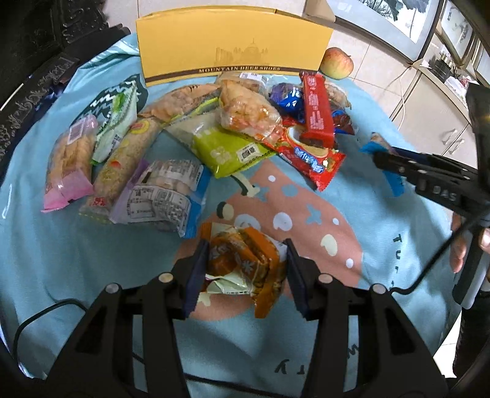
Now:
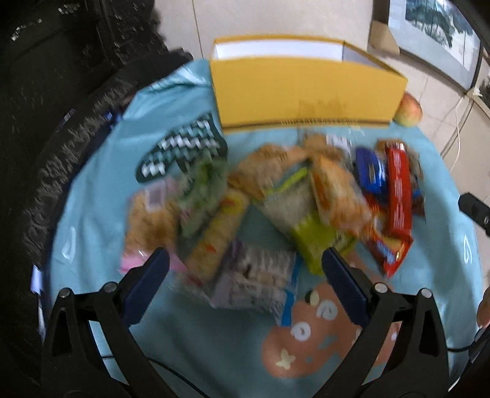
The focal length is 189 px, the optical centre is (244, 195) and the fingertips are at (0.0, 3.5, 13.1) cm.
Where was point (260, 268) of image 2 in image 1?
[159, 173]
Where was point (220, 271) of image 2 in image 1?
[124, 187]
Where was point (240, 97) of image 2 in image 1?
[161, 49]
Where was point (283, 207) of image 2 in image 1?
[188, 124]
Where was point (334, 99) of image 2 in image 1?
[252, 46]
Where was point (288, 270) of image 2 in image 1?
[191, 177]
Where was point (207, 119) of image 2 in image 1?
[134, 78]
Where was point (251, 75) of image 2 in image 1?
[170, 28]
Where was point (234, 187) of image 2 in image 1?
[145, 117]
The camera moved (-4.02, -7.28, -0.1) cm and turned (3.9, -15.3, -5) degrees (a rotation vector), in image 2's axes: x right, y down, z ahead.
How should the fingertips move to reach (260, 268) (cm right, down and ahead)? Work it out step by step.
In image 1: (159, 173)
Lens distortion: small
Corrected for the turn = (159, 173) rotated by (-3.9, 15.3, 5) degrees = (216, 183)
Parallax in y = 183 - 268 = -85 px
Pixels from centre = 183 - 195 = -12 px
Depth = (focal length * move down - pixels from centre * move ahead) / parallax = (189 * (-7.28) - (-12) * (-0.1)) / (-85) = (-1375.92 - 1.2) / (-85) = -1377.12 / (-85) = 16.2 cm
Right of the camera ~ 1.5 cm
Down from the camera ~ 6.6 cm
Offset = (right, down, depth) - fingertips = (1.5, 6.6, 16.2) - (0.0, 3.5, 13.1) = (1.5, 3.1, 3.1) cm
Is that point where the fingertips would close? no
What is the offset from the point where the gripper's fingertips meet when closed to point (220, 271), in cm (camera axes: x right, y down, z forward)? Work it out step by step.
In image 1: (124, 187)
Lens distortion: too large to triangulate
Depth ~ 16.0 cm
Right of the camera ~ -2.1 cm
Down from the camera ~ 6.8 cm
Offset = (right, down, depth) - fingertips = (-2.1, 6.8, 16.0) - (0.0, 3.5, 13.1) = (-2.1, 3.3, 2.9) cm
Is that point where the fingertips would close? no
